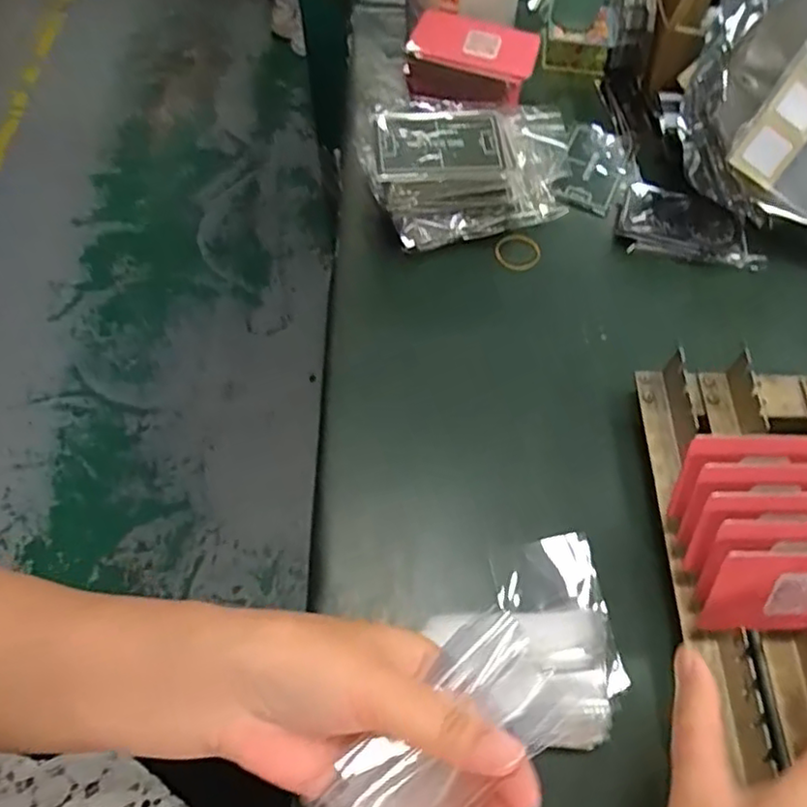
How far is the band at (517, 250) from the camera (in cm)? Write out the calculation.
Edge pixels: (493, 253), (541, 253)
Physical size ≈ 3.5 cm
Size in the image = 541 − 493 = 48 px
Focal length ≈ 660 px
Distance = focal length × physical size / size in the image = 660 × 3.5 / 48 = 48.1 cm
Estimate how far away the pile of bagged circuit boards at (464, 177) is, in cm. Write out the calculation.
Edge pixels: (361, 151), (567, 151)
Physical size ≈ 14.7 cm
Size in the image = 567 − 361 = 206 px
Distance = focal length × physical size / size in the image = 660 × 14.7 / 206 = 47.1 cm
